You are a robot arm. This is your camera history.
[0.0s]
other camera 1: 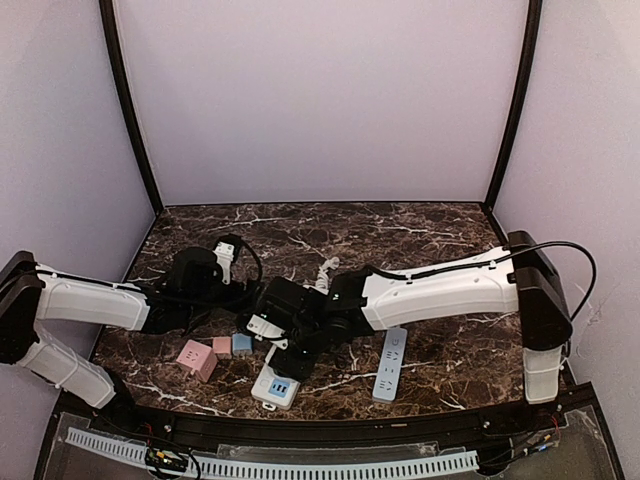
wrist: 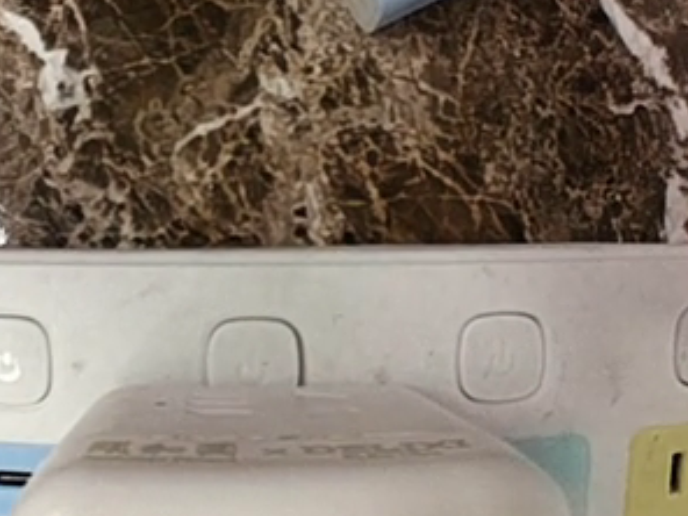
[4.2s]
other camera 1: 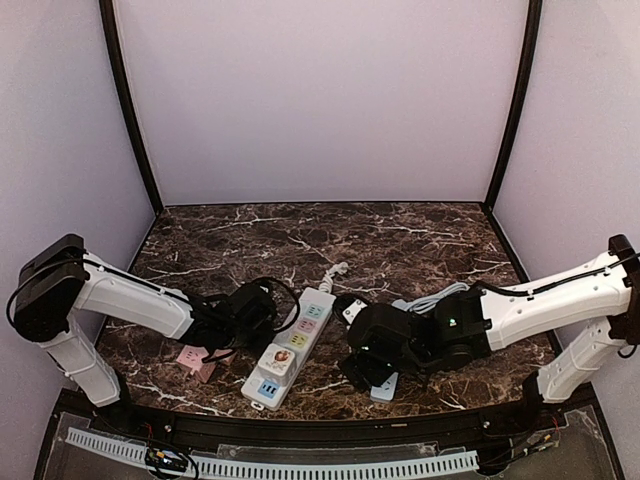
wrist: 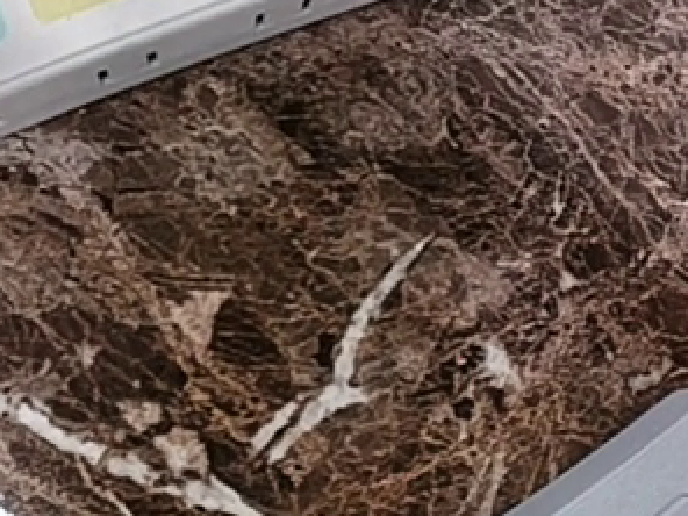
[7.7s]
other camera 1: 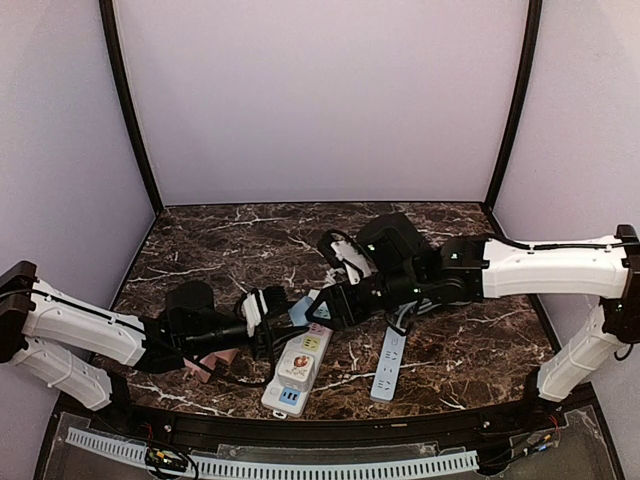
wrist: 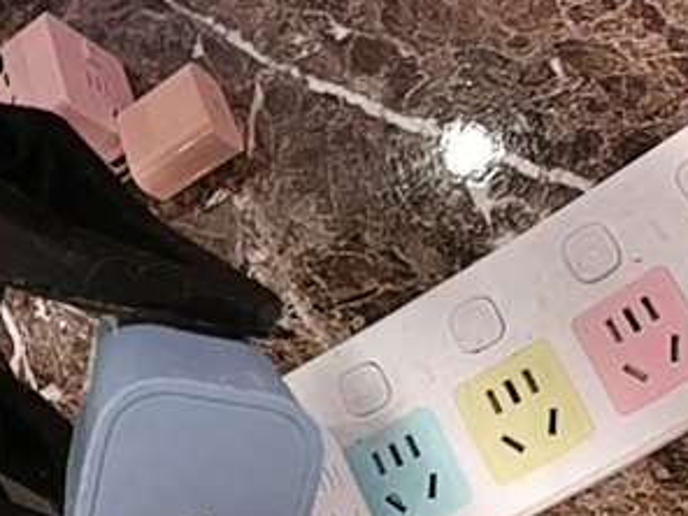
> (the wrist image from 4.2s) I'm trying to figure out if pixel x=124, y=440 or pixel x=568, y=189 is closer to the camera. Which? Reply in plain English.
Should be pixel x=124, y=440.
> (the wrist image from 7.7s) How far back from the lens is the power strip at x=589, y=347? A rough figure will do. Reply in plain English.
Around 230 millimeters.
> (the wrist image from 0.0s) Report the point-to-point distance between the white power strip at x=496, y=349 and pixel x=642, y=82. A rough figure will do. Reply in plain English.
About 77 millimeters, straight-line.
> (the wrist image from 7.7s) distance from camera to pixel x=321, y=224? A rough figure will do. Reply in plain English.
309 millimeters or so.
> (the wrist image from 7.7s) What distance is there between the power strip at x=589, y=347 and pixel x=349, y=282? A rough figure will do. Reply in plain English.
Just about 101 millimeters.
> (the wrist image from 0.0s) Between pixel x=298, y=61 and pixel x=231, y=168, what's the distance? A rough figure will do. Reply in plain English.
Somewhere around 26 millimeters.
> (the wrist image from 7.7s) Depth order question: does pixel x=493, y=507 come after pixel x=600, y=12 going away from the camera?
No.
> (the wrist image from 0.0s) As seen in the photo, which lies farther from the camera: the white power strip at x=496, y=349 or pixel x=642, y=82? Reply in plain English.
It's pixel x=642, y=82.
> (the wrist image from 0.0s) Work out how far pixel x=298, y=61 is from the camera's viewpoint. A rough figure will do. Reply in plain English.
158 millimeters or so.
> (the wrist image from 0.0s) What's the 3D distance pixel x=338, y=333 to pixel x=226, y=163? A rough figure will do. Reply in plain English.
Somewhere around 49 millimeters.
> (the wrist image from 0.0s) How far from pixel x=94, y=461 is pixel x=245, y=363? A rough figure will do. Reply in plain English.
The distance is about 56 millimeters.
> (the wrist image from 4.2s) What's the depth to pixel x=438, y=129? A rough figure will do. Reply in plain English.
Pixel x=438, y=129 sits about 216 millimeters away.
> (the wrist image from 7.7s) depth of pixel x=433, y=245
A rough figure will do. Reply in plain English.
About 289 millimeters from the camera.
